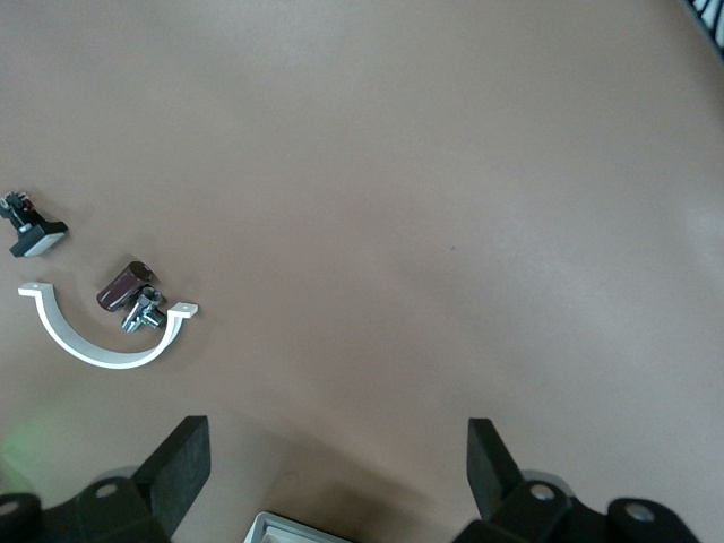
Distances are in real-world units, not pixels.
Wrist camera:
line length the spot at (326, 299) to the spot at (539, 137) = 0.288m.
true distance the spot at (382, 98) to the spot at (417, 226) = 0.137m.
the spot at (382, 98) depth estimate = 0.437m.
the spot at (556, 42) vs the spot at (310, 480) farther = The spot at (310, 480).
